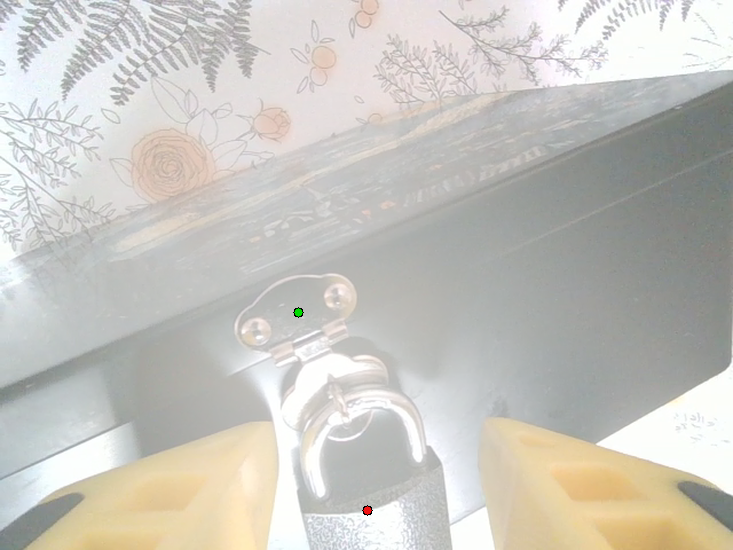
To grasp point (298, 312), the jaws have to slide left.
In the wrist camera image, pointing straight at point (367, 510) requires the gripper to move down.
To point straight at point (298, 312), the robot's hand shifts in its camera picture up.
